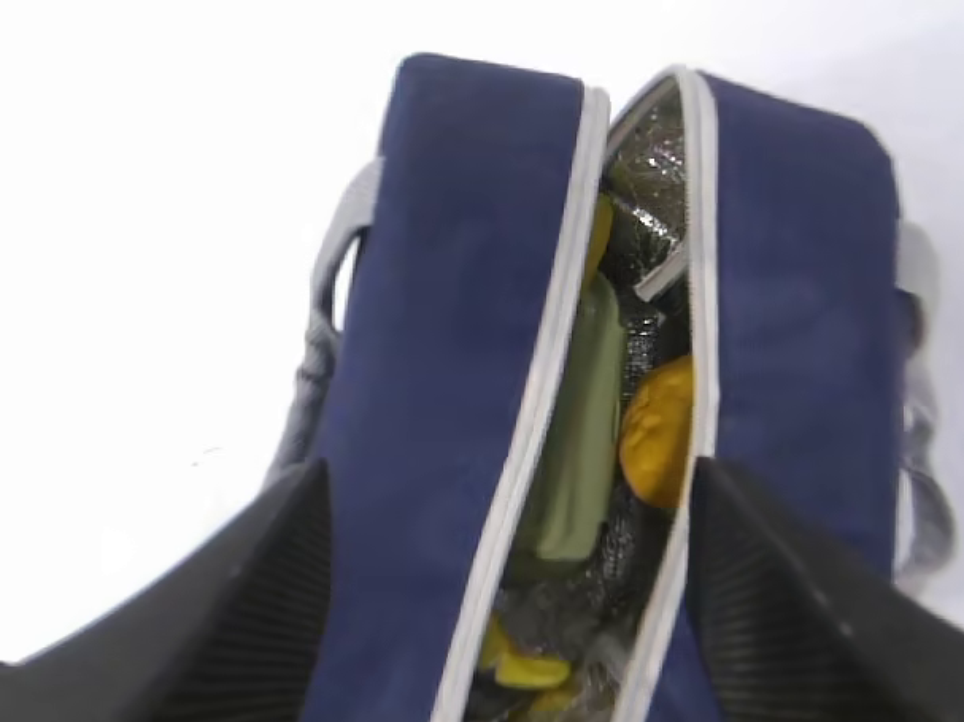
Q1. If the yellow-orange pear gets towed away from the middle of the image, which side goes last, right or left?
A1. left

Q2. If you pan a magnifier downward starting at the photo's top edge, which of the banana or the yellow-orange pear does it pass over first?
A2. the yellow-orange pear

